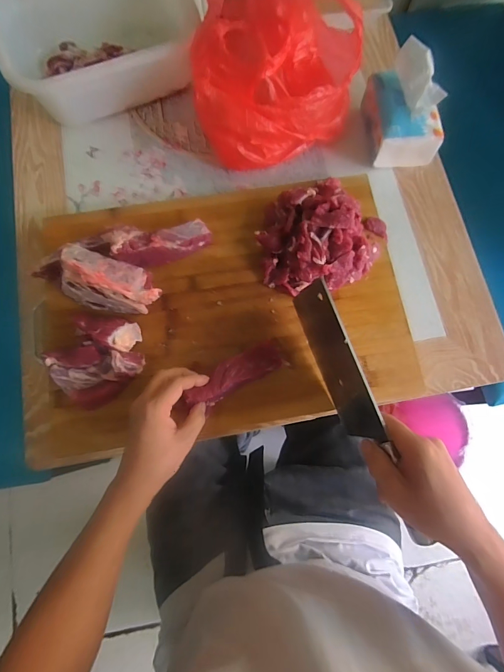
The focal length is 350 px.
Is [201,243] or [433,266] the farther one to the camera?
[433,266]

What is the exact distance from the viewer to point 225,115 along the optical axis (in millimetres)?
498

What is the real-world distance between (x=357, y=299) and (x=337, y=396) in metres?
0.144

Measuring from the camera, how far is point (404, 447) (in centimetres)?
33.8

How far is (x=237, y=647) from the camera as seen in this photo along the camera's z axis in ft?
1.166

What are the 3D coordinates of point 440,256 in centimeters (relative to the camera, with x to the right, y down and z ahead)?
(29.6, -12.5, 55.1)

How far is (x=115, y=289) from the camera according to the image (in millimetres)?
419

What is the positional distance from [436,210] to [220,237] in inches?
13.86

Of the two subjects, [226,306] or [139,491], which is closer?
[139,491]

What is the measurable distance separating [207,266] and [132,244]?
0.104 meters

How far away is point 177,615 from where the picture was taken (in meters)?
0.458

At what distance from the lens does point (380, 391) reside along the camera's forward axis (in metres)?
0.467

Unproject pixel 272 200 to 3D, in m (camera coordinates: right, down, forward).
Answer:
(0.030, -0.198, 0.511)

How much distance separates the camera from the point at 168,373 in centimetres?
42.0

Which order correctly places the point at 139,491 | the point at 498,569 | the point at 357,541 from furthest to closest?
the point at 357,541
the point at 139,491
the point at 498,569

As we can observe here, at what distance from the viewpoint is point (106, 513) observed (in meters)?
0.360

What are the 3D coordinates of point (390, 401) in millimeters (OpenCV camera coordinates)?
(184, 87, 464)

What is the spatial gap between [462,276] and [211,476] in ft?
1.657

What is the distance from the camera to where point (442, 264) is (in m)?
0.548

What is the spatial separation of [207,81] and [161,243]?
0.768 feet

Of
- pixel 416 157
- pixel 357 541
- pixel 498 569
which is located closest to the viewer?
pixel 498 569

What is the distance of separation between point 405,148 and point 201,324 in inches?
15.93

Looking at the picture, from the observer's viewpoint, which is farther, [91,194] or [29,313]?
[91,194]
